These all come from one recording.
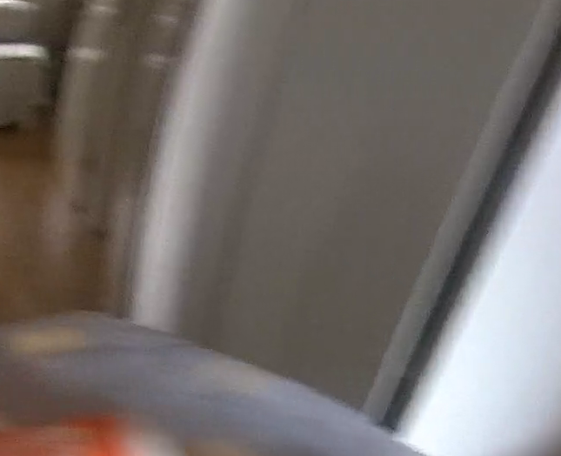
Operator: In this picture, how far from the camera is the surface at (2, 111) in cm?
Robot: 319.0 cm
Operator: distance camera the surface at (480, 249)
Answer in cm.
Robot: 58.4 cm
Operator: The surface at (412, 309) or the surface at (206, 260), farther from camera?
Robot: The surface at (206, 260)
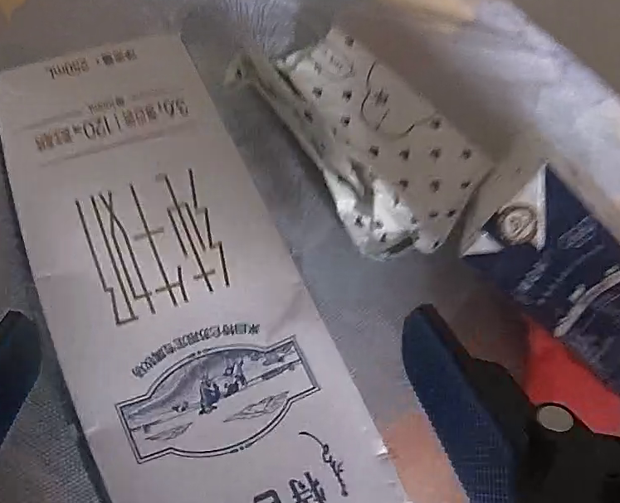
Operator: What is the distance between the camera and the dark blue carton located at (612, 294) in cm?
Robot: 13.4 cm
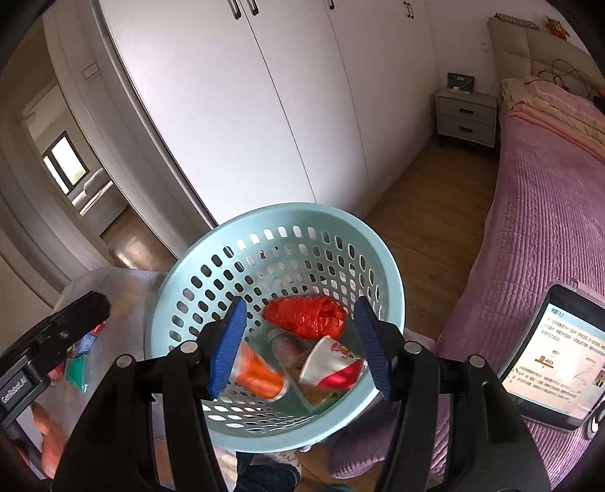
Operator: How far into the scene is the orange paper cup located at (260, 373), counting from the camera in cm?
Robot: 26.1 cm
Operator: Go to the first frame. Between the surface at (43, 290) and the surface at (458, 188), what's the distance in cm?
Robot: 164.0 cm
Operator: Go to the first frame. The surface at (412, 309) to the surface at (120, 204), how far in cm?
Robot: 80.4 cm
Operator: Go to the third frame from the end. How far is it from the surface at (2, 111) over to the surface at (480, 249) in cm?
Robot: 346.6 cm
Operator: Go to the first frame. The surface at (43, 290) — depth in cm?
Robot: 181.9 cm
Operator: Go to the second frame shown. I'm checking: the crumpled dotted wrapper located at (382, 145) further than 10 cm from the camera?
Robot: Yes
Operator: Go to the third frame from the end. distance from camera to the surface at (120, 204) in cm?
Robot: 122.2 cm
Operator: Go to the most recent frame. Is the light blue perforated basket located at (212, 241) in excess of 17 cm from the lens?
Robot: Yes
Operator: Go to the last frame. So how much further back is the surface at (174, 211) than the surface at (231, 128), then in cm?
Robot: 51.4 cm
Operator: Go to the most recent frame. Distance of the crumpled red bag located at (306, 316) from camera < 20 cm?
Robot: No
